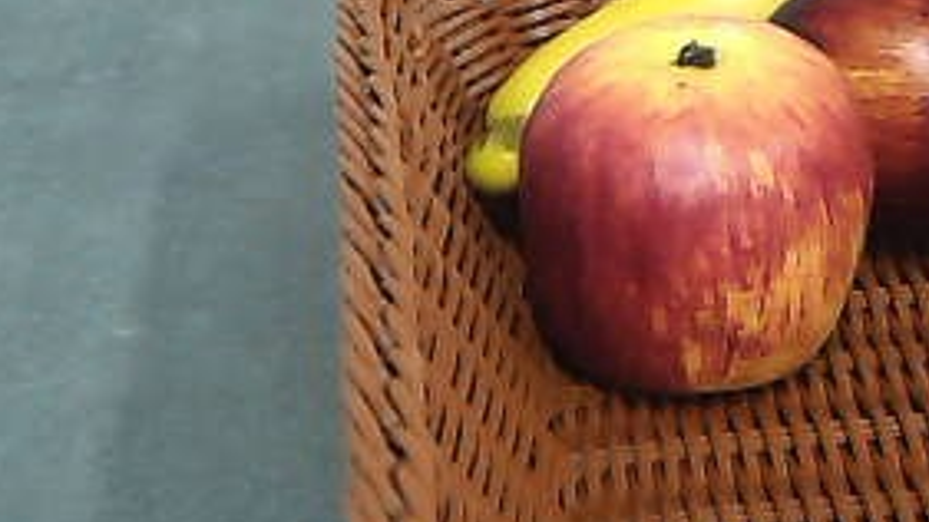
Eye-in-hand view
Which way, left or right, should you tell someone standing behind the camera and facing the same way to turn so the red apple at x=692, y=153 is straight ahead?
right
With columns numbered from the right edge, is the column shift that would bring the red apple to the centre negative or positive?
positive
